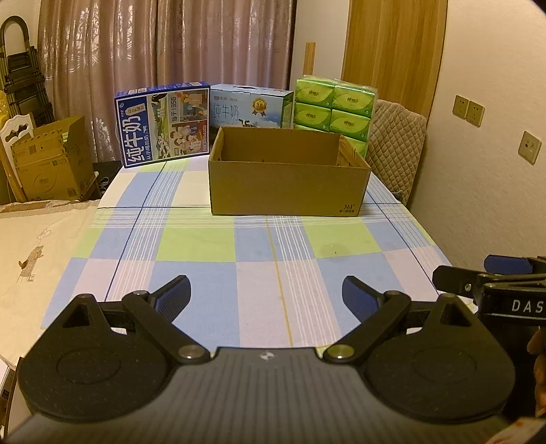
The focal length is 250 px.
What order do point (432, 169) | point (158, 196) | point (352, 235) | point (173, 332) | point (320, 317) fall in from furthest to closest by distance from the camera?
1. point (432, 169)
2. point (158, 196)
3. point (352, 235)
4. point (320, 317)
5. point (173, 332)

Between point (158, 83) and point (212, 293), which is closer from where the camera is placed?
point (212, 293)

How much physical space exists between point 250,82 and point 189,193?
119.0 cm

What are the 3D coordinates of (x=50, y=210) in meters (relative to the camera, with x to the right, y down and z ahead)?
(-1.055, -0.030, 0.911)

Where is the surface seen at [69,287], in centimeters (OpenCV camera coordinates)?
(-34.9, 12.4, 33.9)

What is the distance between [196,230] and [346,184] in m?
0.32

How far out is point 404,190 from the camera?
1.06 meters

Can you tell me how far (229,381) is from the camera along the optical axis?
49mm

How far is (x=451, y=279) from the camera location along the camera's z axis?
0.464ft

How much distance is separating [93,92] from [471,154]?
2.19 metres

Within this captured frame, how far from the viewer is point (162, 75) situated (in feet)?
4.32

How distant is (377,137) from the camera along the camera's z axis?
930mm

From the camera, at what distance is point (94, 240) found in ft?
1.45

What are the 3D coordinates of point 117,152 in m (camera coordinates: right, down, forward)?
(-1.126, -0.483, 1.646)

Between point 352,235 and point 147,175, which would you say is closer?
point 352,235

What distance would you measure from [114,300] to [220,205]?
285 mm

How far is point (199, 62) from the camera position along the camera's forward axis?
1404mm

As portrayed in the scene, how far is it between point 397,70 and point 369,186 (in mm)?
577

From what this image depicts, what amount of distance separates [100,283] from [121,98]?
487 mm

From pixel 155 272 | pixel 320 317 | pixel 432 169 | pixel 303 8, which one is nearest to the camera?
pixel 320 317

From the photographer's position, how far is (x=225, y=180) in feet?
1.61

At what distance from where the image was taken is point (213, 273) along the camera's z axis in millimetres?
412
